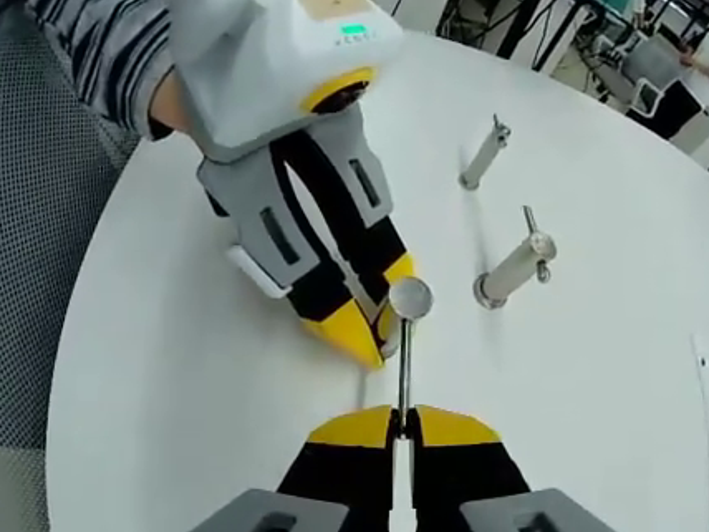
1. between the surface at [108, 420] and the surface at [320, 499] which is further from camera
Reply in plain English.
Ranking the surface at [108, 420] and the surface at [320, 499] by depth, the farther comes out as the surface at [108, 420].
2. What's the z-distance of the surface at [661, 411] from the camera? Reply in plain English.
From the viewpoint of this photo, the surface at [661, 411] is 8.0 inches away.
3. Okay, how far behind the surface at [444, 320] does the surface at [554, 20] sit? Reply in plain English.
Compared with the surface at [444, 320], the surface at [554, 20] is farther from the lens by 44.2 inches.
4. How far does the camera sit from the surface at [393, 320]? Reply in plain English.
The camera is separated from the surface at [393, 320] by 6.2 inches.
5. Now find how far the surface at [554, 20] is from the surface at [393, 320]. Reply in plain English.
Measured in 3D, the distance from the surface at [393, 320] to the surface at [554, 20] is 82.2 inches.
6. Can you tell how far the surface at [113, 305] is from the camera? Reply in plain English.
The surface at [113, 305] sits 7.0 inches from the camera.
